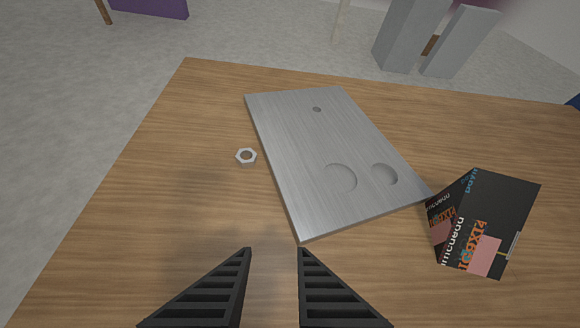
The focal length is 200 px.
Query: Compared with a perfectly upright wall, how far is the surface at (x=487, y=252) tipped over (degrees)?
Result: 44°.
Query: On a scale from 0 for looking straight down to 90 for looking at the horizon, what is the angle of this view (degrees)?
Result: 39°.
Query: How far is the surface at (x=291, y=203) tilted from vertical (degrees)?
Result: 90°.
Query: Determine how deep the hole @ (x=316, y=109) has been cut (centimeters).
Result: 0.6 centimetres.
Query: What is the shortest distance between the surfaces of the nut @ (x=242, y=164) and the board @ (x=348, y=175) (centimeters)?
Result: 0.8 centimetres.
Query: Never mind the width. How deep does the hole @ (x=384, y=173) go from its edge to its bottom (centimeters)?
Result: 0.5 centimetres.
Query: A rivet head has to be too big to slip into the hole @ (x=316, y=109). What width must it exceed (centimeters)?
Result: 1.2 centimetres.
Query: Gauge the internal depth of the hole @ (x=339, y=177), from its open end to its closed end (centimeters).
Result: 0.3 centimetres.
